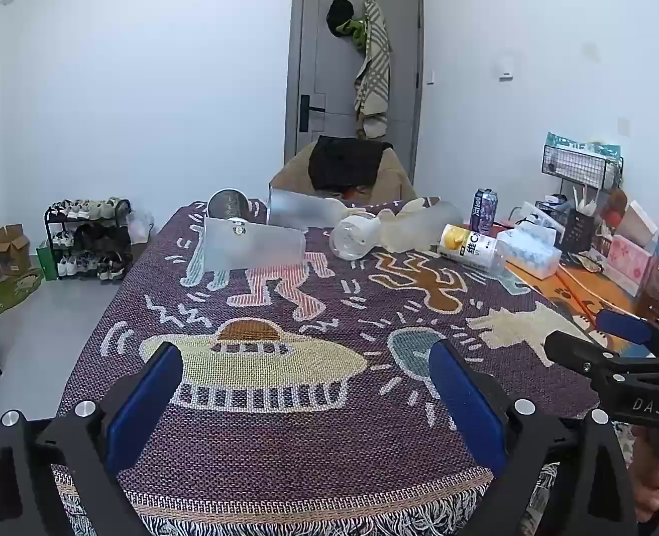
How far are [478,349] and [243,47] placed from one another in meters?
1.911

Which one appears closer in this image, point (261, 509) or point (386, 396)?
point (261, 509)

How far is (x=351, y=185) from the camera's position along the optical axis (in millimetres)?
1185

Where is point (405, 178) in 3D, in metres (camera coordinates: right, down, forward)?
(0.286, -0.329, 1.092)

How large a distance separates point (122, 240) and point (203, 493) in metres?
1.935

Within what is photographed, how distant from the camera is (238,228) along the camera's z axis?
0.425 meters

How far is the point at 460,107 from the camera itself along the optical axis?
1425mm

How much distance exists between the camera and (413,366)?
0.306 m

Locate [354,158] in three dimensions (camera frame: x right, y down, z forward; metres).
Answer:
(0.104, -0.428, 1.163)

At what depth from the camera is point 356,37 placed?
1.499 meters

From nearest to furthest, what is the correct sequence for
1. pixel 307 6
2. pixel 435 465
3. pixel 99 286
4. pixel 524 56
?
1. pixel 435 465
2. pixel 524 56
3. pixel 307 6
4. pixel 99 286

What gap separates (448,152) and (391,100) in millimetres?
526

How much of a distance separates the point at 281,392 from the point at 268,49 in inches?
74.53

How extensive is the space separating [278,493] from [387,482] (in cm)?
7.9

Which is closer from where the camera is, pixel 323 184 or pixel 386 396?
pixel 386 396

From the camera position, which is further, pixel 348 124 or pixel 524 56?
pixel 348 124

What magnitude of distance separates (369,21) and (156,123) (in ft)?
4.776

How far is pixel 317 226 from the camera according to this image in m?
0.658

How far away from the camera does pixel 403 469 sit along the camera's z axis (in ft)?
0.649

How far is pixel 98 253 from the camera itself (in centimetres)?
161.5

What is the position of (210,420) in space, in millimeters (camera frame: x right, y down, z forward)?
(-96, 128, 220)

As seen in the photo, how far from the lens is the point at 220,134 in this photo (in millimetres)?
1659

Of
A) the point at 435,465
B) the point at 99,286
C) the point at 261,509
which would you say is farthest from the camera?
the point at 99,286
